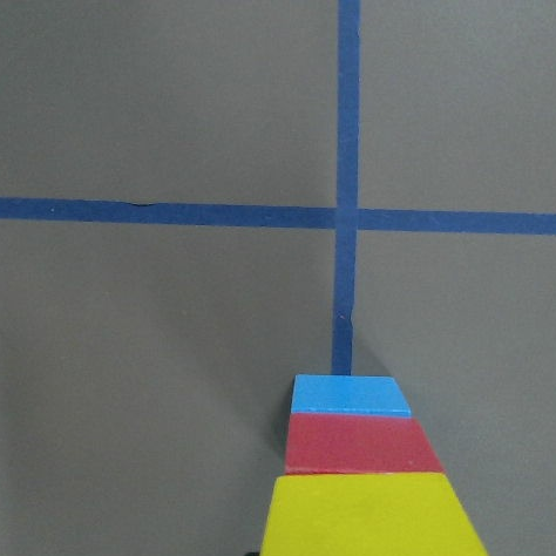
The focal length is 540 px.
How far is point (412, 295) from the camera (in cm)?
26.5
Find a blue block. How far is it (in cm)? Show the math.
Pixel: (375, 395)
Edge pixels: (294, 392), (403, 397)
Size in pixels = sqrt((403 - 294)^2 + (397 - 392)^2) = 109 px
True size: about 4.8 cm
Distance from the camera = focal length * true size / size in pixels = 540 * 4.8 / 109 = 23.8 cm
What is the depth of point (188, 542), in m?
0.279
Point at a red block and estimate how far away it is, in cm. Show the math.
Pixel: (325, 442)
Edge pixels: (287, 443), (428, 443)
Size in pixels = 428 - 287 = 141 px
True size: about 5.1 cm
Distance from the camera = focal length * true size / size in pixels = 540 * 5.1 / 141 = 19.5 cm
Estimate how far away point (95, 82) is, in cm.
25.2
